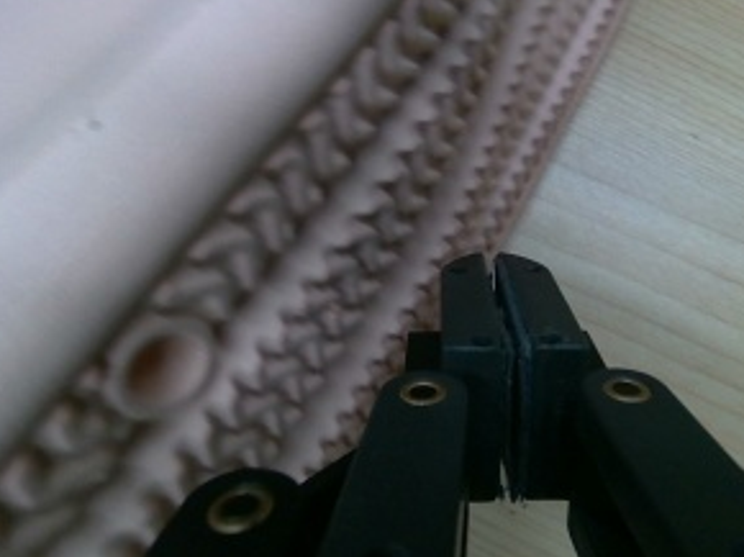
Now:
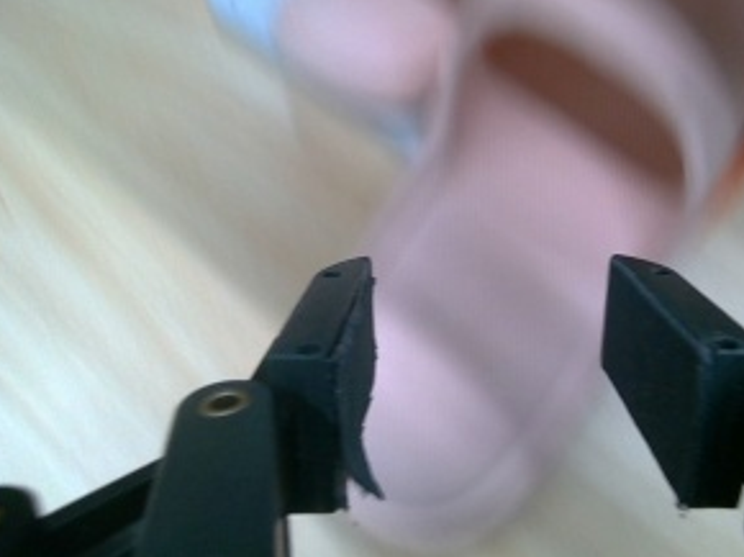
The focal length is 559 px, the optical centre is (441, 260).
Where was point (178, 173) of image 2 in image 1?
out of view
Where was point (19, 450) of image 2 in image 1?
out of view
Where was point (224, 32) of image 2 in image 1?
out of view
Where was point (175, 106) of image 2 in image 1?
out of view
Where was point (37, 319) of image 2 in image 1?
out of view
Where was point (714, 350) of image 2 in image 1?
on the gripper
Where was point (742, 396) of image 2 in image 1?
on the gripper
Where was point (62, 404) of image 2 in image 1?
out of view
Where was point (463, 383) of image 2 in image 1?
out of view
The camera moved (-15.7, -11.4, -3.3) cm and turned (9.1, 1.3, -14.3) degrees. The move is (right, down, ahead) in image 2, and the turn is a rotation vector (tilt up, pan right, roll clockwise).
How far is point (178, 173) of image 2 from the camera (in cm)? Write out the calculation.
Same point in image 1: out of view, so can't triangulate
Estimated depth ≈ 22.2 cm
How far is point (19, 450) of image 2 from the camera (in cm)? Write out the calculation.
Same point in image 1: out of view, so can't triangulate
Estimated depth ≈ 18.2 cm
